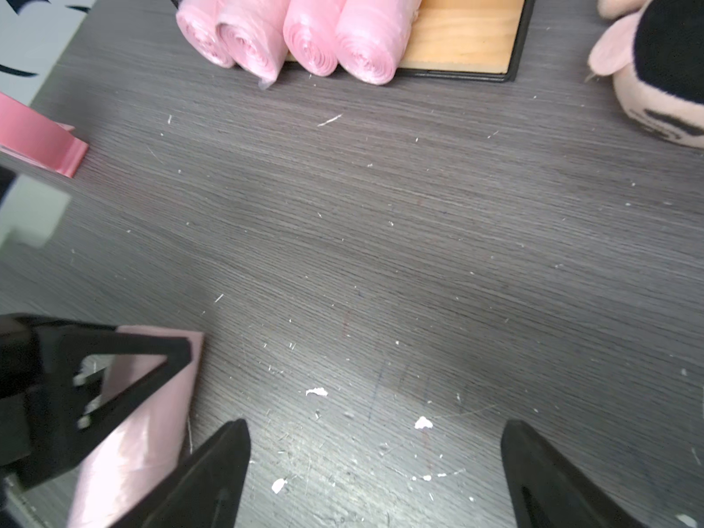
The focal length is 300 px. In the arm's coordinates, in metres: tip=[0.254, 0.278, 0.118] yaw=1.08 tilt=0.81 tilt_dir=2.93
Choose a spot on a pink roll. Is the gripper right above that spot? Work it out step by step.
Pink roll: pixel (315, 17)
Spot straight below the gripper: (426, 401)
Offset right in the image ~ -0.064 m
Offset up in the image ~ 0.251 m
Image right, in the arm's axes = (cos(yaw), sin(yaw)) = (cos(1.08), sin(1.08)) = (0.471, 0.882)
Image up, in the arm's axes = (-sin(yaw), cos(yaw)) = (-0.882, 0.471)
Move = offset right * image right + offset up * image up = -0.064 * (0.471, 0.882) + 0.251 * (-0.882, 0.471) = (-0.252, 0.062) m
Goal = tip + move = (0.254, 0.278) + (-0.252, 0.062) = (0.002, 0.340) m
Length of the move = sqrt((-0.252)**2 + 0.062**2) = 0.260 m
Lined up (within 0.02 m)? 0.260 >= 0.02, so no
